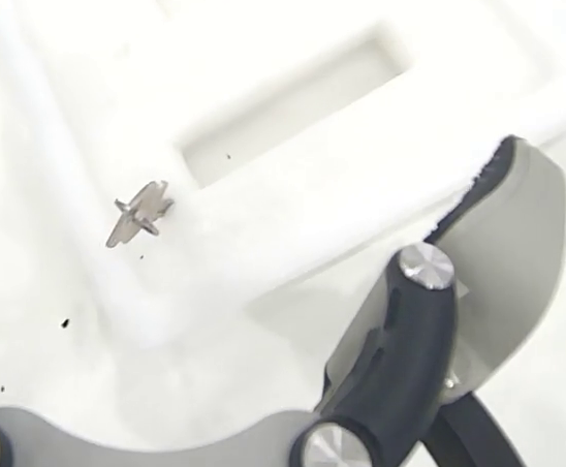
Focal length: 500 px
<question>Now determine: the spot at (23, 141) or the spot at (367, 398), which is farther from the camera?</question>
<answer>the spot at (23, 141)</answer>
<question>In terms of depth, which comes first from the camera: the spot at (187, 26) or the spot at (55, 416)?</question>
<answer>the spot at (187, 26)</answer>
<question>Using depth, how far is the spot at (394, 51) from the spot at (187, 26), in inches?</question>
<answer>approx. 3.5 inches</answer>
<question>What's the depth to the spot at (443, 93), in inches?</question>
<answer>approx. 7.8 inches</answer>
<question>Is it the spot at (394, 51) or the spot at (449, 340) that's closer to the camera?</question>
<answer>the spot at (449, 340)</answer>
